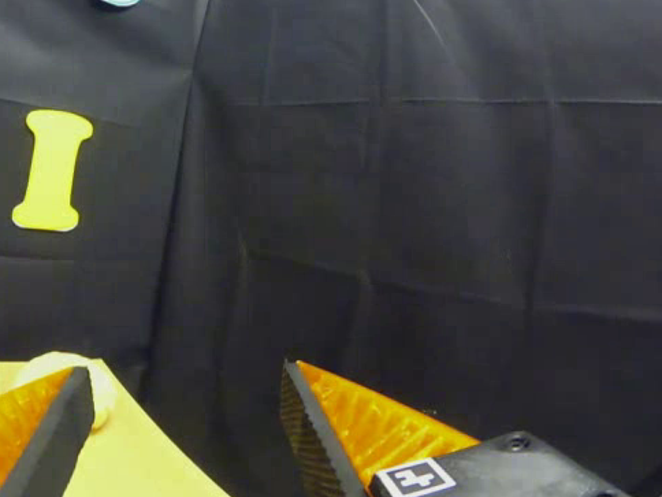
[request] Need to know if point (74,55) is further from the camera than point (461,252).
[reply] yes
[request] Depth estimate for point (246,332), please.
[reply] about 103.4 cm
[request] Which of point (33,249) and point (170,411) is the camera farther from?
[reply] point (170,411)
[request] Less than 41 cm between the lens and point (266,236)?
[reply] no
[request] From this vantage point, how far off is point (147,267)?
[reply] about 118.9 cm
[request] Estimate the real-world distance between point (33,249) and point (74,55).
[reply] about 59.1 cm
